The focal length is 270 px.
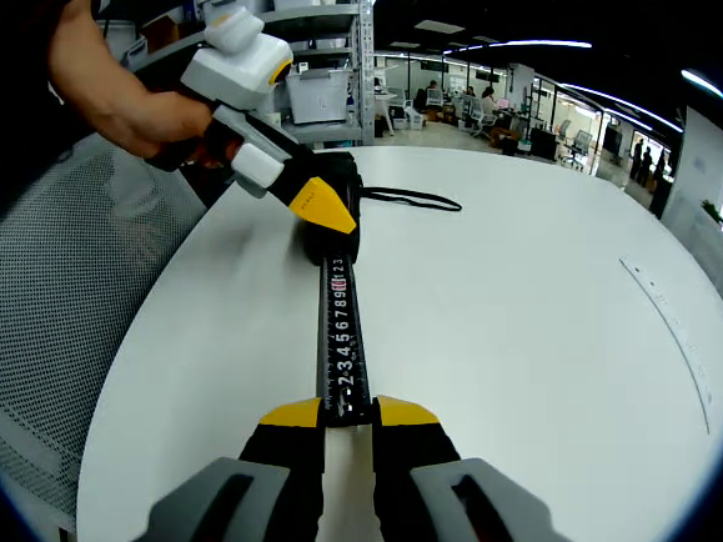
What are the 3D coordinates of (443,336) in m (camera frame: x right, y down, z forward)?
(0.056, 0.044, 0.168)

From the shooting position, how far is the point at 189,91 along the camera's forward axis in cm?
13.2

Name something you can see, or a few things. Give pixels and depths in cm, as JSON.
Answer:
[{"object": "blade", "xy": [341, 334], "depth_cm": 15.2}]

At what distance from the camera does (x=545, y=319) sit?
17.3 centimetres

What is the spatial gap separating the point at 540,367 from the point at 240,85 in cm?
28.2

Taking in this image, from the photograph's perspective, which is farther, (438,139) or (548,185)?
(438,139)

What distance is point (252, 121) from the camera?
19.0cm

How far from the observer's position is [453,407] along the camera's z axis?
0.421 ft

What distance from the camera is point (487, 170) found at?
450 millimetres

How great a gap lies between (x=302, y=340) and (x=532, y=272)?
0.702ft

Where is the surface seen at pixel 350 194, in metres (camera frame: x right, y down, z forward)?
(-0.009, -0.062, 0.207)

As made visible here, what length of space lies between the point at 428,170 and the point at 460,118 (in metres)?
5.409

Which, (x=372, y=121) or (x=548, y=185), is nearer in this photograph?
(x=548, y=185)

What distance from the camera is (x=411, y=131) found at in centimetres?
411.6

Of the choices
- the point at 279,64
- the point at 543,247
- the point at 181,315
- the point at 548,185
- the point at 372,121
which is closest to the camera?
the point at 279,64

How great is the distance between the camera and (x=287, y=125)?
1091mm

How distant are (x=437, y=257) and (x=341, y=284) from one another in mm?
98

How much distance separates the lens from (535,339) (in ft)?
0.524
